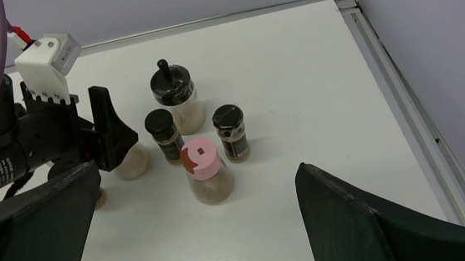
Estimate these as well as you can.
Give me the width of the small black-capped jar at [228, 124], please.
0.034 m
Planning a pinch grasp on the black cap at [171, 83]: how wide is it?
0.062 m
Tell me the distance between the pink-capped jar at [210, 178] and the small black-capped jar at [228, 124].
0.074 m
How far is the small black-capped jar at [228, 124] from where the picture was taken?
0.427 m
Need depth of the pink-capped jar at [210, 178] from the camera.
0.424 m
